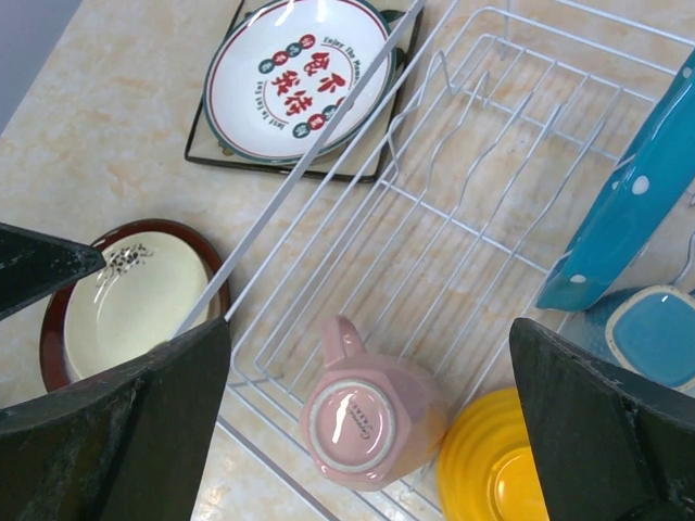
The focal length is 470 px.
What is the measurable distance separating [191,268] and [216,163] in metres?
0.11

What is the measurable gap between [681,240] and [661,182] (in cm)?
20.5

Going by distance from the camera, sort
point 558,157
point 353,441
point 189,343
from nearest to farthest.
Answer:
1. point 189,343
2. point 353,441
3. point 558,157

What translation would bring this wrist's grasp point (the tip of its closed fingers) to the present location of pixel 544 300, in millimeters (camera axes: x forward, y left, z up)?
(106, -103, -1)

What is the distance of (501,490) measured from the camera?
0.893ft

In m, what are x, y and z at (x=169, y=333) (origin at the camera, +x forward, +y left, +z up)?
(0.438, 0.160, -0.067)

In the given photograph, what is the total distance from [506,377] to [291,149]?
27.9 cm

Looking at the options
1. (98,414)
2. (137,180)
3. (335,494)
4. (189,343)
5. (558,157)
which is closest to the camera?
(98,414)

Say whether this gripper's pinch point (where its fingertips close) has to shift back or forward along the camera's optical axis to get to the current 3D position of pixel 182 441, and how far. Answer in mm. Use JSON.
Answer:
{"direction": "back", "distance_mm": 34}

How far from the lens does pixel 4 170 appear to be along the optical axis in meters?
0.59

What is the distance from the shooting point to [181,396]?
113mm

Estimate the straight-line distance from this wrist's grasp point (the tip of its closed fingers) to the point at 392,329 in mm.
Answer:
250

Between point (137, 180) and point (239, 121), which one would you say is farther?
point (137, 180)

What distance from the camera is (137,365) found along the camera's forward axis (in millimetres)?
107

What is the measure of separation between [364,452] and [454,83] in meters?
0.35

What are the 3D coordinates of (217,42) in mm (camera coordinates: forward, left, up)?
(552, 149, 251)

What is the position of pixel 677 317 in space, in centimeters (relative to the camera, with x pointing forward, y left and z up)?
(22.1, -16.5, -2.9)

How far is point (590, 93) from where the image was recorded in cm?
40.3

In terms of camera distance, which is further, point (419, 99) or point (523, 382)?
point (419, 99)

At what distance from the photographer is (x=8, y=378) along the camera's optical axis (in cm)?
49.7

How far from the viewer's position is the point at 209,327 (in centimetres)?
13.4

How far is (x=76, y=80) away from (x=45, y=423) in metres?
0.65

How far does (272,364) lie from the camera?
41.7 cm

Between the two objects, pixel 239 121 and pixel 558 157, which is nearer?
pixel 558 157

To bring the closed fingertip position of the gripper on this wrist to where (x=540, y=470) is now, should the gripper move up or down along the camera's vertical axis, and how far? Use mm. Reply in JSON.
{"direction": "down", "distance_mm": 33}

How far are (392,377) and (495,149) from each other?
252 millimetres

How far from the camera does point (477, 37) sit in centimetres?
45.4
